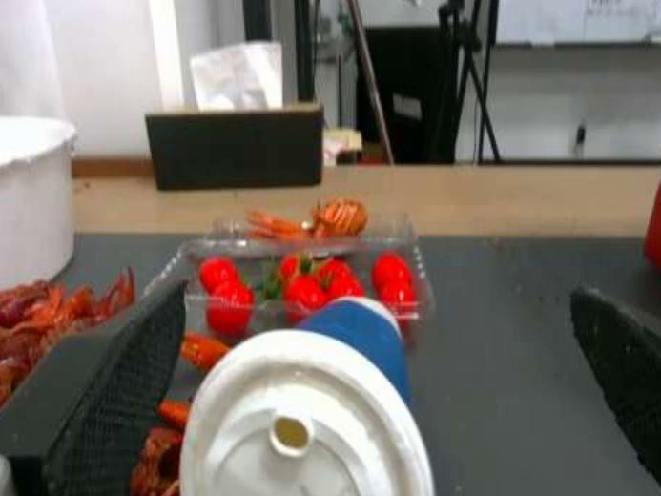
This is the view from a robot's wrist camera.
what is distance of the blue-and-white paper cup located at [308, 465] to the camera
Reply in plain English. 144 millimetres, roughly.
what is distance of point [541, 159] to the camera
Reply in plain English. 2717 millimetres, roughly.
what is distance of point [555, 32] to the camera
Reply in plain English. 2315 millimetres, roughly.
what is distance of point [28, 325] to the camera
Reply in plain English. 304 millimetres, roughly.
